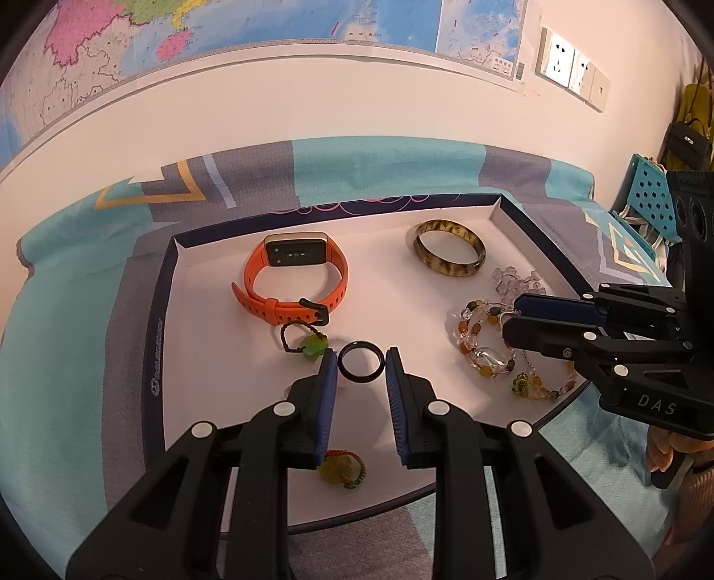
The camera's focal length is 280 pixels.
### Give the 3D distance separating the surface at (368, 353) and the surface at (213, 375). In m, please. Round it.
0.09 m

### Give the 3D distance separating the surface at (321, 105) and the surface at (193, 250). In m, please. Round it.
0.19 m

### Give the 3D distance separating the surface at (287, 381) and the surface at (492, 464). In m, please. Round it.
0.11 m

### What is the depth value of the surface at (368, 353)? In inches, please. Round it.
6 in

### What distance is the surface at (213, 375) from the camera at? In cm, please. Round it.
13 cm

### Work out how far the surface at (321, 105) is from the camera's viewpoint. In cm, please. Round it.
24 cm

